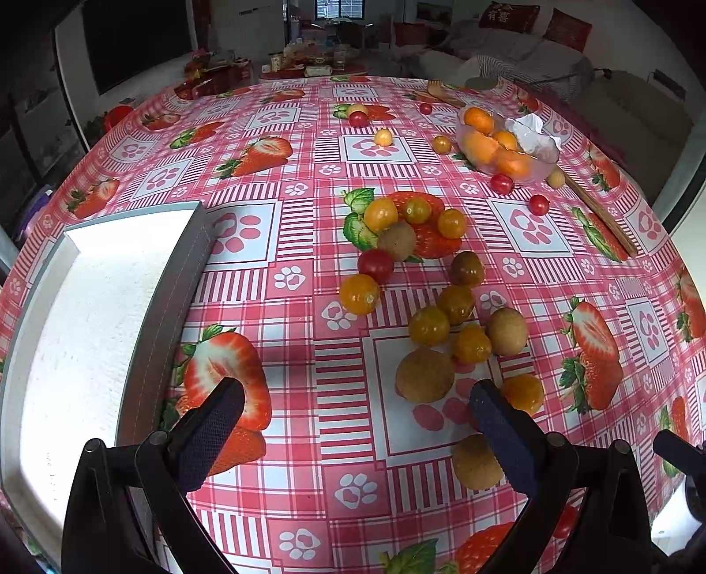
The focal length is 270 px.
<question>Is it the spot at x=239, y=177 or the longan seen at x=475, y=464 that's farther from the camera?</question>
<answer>The more distant is the spot at x=239, y=177.</answer>
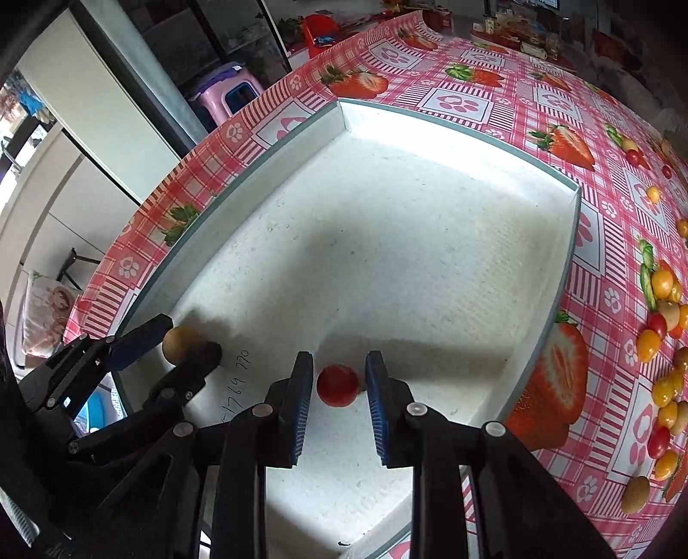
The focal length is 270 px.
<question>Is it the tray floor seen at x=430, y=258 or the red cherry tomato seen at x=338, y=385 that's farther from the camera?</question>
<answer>The more distant is the tray floor.</answer>
